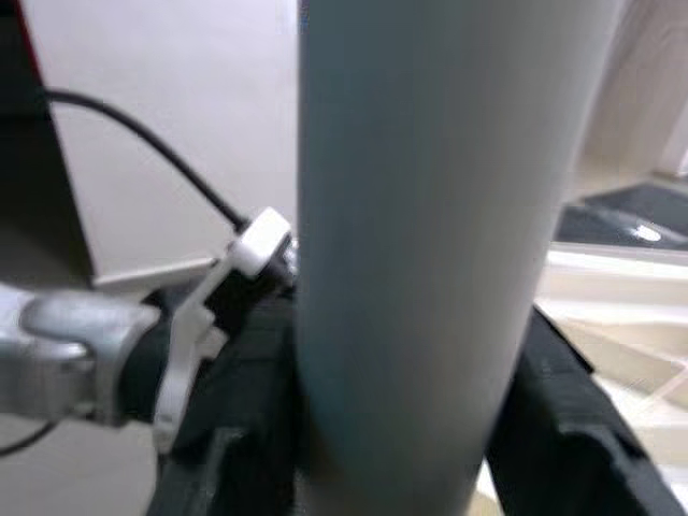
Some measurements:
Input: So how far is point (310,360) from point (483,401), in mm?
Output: roughly 25 mm
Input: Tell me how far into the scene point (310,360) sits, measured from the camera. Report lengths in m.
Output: roughly 0.063 m
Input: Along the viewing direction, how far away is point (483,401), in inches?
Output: roughly 2.4 in
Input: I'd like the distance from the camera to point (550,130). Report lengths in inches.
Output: roughly 2.0 in
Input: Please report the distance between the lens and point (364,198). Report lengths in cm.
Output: roughly 5.3 cm
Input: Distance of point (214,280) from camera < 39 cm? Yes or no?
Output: yes
